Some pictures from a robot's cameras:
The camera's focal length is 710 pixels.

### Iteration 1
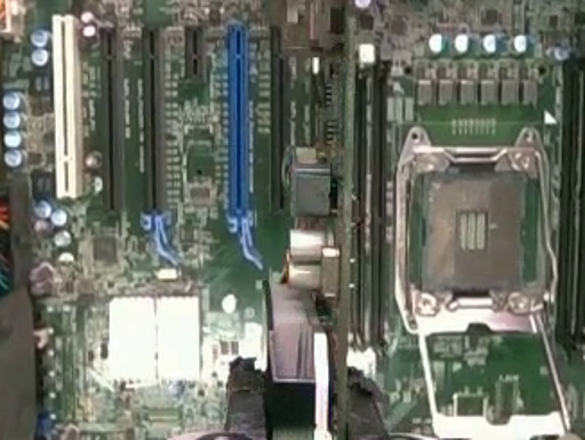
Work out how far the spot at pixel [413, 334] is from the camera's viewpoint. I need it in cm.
36.2 centimetres
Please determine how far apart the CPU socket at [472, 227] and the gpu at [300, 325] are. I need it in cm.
23.0 centimetres
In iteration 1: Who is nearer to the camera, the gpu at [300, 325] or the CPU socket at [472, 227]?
The gpu

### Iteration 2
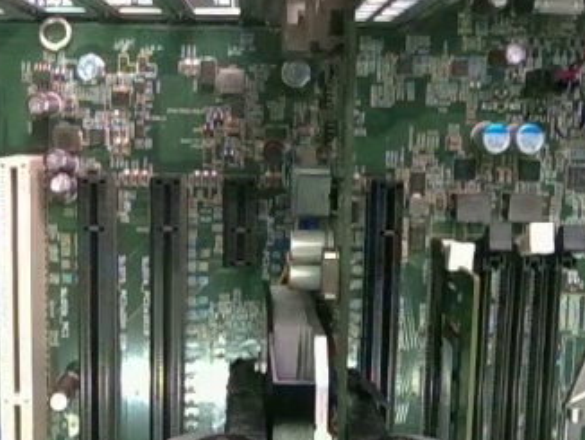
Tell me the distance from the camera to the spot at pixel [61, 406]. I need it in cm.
20.0 centimetres
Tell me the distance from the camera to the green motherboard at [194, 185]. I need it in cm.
20.3 centimetres
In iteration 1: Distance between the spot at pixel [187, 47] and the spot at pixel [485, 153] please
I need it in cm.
15.4 centimetres

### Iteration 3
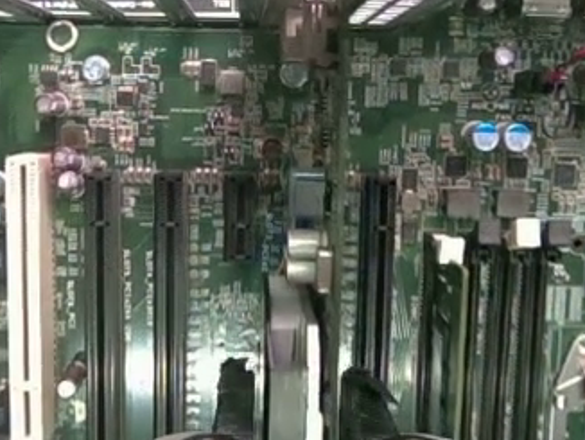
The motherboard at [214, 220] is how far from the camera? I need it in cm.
21.4 centimetres

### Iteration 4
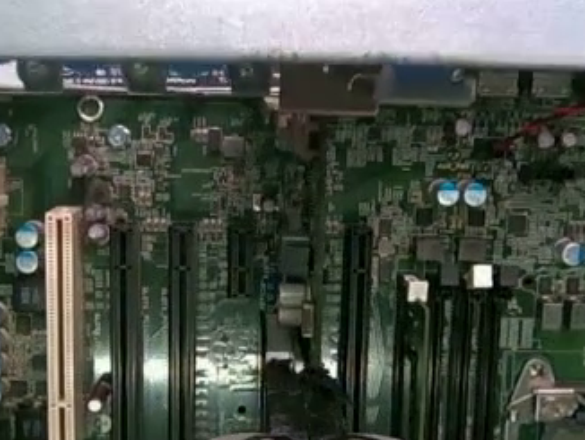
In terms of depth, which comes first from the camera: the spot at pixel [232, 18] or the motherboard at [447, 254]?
The spot at pixel [232, 18]
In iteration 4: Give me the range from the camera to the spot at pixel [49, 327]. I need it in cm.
24.1 centimetres
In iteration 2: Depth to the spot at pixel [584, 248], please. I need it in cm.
19.5 centimetres
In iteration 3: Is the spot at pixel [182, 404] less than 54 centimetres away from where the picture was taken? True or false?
True
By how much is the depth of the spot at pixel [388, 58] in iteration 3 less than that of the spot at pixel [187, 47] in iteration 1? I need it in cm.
12.2 centimetres
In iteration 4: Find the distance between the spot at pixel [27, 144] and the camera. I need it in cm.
24.3 centimetres
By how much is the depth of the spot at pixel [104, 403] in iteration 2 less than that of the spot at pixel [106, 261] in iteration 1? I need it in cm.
14.1 centimetres
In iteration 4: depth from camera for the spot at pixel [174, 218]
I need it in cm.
25.0 centimetres
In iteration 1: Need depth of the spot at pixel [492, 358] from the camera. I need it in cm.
36.7 centimetres
